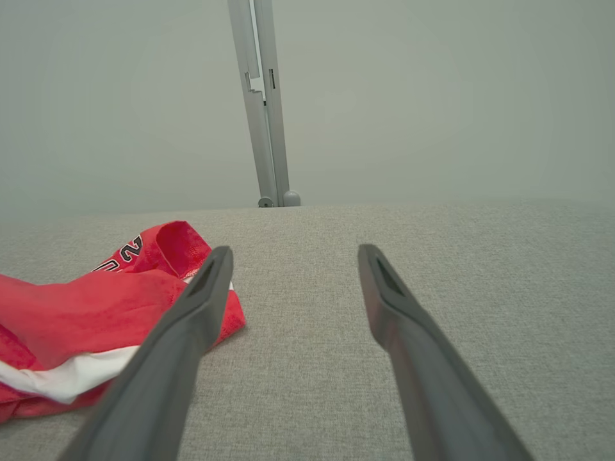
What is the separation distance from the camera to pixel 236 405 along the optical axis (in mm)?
195

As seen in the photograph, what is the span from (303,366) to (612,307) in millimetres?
242

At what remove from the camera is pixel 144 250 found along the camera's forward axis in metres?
0.26

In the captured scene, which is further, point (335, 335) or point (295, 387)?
point (335, 335)

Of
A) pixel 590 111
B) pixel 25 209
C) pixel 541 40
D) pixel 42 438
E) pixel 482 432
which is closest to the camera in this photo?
pixel 482 432

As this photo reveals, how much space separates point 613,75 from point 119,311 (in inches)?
32.76

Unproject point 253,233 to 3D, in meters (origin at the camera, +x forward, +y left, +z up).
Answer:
(0.366, 0.063, -0.004)

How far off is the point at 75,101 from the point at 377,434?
80.1 centimetres

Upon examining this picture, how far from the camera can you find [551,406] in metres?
0.19

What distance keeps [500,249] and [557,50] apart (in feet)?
1.56

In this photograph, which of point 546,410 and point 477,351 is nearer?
point 546,410

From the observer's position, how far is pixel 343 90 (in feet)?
2.02

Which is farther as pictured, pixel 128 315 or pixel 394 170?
pixel 394 170

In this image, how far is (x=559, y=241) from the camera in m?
0.33

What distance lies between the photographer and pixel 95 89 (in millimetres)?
616

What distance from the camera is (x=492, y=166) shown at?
0.68m

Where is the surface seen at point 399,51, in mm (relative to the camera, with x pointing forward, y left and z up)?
(575, -165, 321)

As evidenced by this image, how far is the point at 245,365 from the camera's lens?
0.22 metres

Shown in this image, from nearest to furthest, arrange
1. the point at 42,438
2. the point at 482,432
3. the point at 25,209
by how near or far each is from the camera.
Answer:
the point at 482,432 < the point at 42,438 < the point at 25,209

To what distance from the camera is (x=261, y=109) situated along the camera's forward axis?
2.086ft

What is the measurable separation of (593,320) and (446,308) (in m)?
0.10

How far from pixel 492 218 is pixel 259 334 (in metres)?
0.29

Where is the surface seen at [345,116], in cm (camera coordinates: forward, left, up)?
(64.1, -7.6, 22.8)
